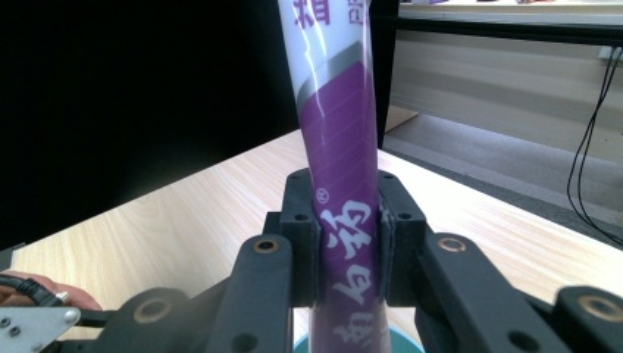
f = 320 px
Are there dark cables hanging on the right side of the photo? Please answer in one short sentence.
Yes, dark cables are hanging on the right side.

distance the white-and-purple tube at (340,155) and point (544,259)
(Unit: cm)
35 cm.

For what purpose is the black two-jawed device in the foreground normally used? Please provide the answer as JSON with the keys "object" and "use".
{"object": "gripper", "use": "grasping and holding objects"}

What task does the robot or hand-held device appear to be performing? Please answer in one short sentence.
The gripper appears to be holding a purple and white tube above a table.

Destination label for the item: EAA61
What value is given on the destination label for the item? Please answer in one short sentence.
The destination label for the item is EAA61.

camera to point (196,196) distance pls
(Unit: cm)
49 cm.

